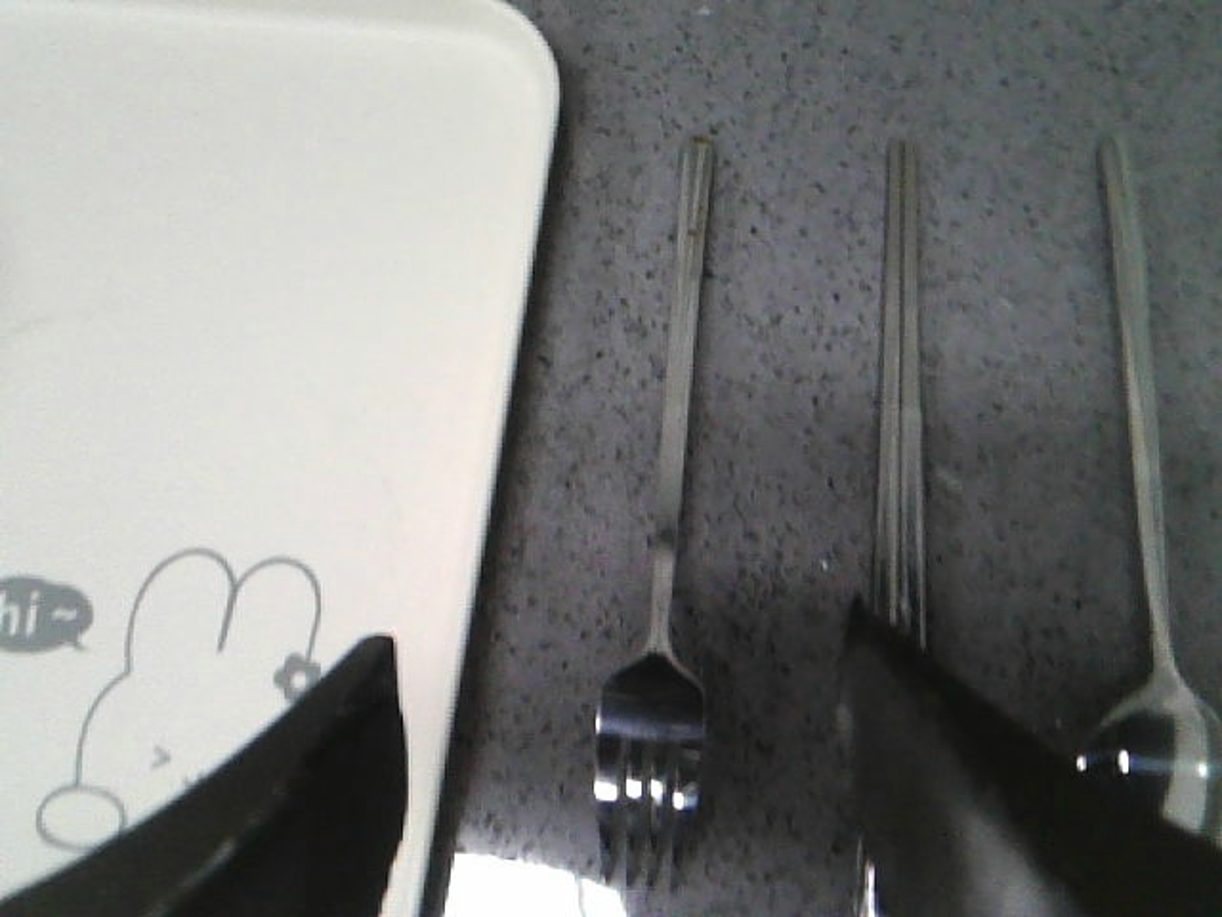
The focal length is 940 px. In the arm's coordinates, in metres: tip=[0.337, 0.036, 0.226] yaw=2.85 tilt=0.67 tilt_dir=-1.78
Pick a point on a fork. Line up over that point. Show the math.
Fork: pixel (652, 705)
Where the gripper would land: (654, 715)
Error right in the image ≈ -0.001 m
Error up in the image ≈ 0.002 m
Image right, in the arm's axes = (cos(yaw), sin(yaw)) = (cos(2.85), sin(2.85)) = (-0.958, 0.287)
Image up, in the arm's axes = (-sin(yaw), cos(yaw)) = (-0.287, -0.958)
Move = error right × image right + error up × image up = -0.001 × (-0.958, 0.287) + 0.002 × (-0.287, -0.958) = (0.000, -0.002) m
Target = tip + move = (0.337, 0.036) + (0.000, -0.002) = (0.337, 0.034) m
Distance to move = √(0.000² + (-0.002)²) = 0.002 m
Lined up already (within 0.02 m)? 0.002 < 0.02, so yes
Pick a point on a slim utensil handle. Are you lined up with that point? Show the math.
Slim utensil handle: pixel (697, 153)
Where the gripper would land: (654, 715)
Error right in the image ≈ 0.015 m
Error up in the image ≈ 0.148 m
Image right, in the arm's axes = (cos(yaw), sin(yaw)) = (cos(2.85), sin(2.85)) = (-0.958, 0.287)
Image up, in the arm's axes = (-sin(yaw), cos(yaw)) = (-0.287, -0.958)
Move = error right × image right + error up × image up = 0.015 × (-0.958, 0.287) + 0.148 × (-0.287, -0.958) = (-0.057, -0.137) m
Target = tip + move = (0.337, 0.036) + (-0.057, -0.137) = (0.280, -0.101) m
Distance to move = √((-0.057)² + (-0.137)²) = 0.148 m
Lined up (within 0.02 m)? 0.148 ≥ 0.02, so no
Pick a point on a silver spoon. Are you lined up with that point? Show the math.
Silver spoon: pixel (1156, 746)
Where the gripper would land: (654, 715)
Error right in the image ≈ 0.108 m
Error up in the image ≈ -0.007 m
Image right, in the arm's axes = (cos(yaw), sin(yaw)) = (cos(2.85), sin(2.85)) = (-0.958, 0.287)
Image up, in the arm's axes = (-sin(yaw), cos(yaw)) = (-0.287, -0.958)
Move = error right × image right + error up × image up = 0.108 × (-0.958, 0.287) + (-0.007) × (-0.287, -0.958) = (-0.101, 0.038) m
Target = tip + move = (0.337, 0.036) + (-0.101, 0.038) = (0.236, 0.074) m
Distance to move = √((-0.101)² + 0.038²) = 0.108 m
Lined up (within 0.02 m)? 0.108 ≥ 0.02, so no
